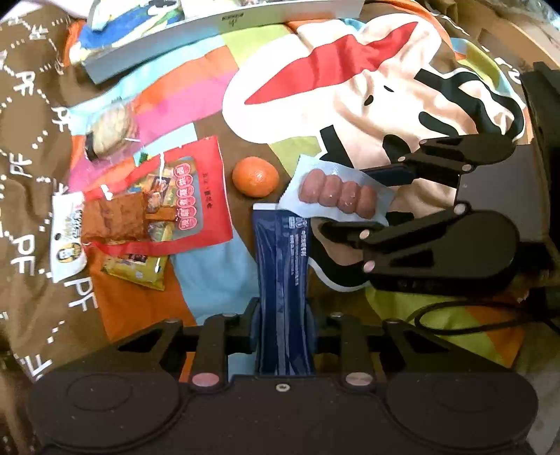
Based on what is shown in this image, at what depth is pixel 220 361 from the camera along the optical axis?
6.8 centimetres

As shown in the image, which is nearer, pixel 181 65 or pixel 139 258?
pixel 139 258

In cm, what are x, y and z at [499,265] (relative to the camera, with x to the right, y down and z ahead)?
(9.7, 1.0, 8.7)

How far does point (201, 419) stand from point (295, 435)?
0.067 ft

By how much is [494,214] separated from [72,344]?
27.4 centimetres

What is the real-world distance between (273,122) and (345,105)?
8.3cm

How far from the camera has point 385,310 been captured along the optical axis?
0.602 ft

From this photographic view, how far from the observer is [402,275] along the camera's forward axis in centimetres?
12.0

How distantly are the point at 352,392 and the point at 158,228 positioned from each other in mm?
164

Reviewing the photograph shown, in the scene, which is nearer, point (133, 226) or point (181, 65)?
point (133, 226)

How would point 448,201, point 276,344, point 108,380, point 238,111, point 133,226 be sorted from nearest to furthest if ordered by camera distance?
1. point 108,380
2. point 276,344
3. point 133,226
4. point 448,201
5. point 238,111

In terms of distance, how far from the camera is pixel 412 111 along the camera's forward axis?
0.737 ft

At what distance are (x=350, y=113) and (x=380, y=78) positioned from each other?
6.6cm

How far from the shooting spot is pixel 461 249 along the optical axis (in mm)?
105

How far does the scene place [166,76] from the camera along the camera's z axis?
0.211 metres

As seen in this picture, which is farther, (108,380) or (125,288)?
(125,288)

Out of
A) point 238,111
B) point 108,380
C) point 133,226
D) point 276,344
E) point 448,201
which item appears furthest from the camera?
point 238,111

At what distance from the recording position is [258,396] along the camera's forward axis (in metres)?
0.054

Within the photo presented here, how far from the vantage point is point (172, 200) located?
6.89 inches

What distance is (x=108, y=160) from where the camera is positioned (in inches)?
6.96

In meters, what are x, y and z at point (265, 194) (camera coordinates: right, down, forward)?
(-0.014, -0.038, 0.210)

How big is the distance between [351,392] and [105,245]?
191mm

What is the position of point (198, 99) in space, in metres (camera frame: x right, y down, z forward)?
(-0.080, -0.134, 0.213)
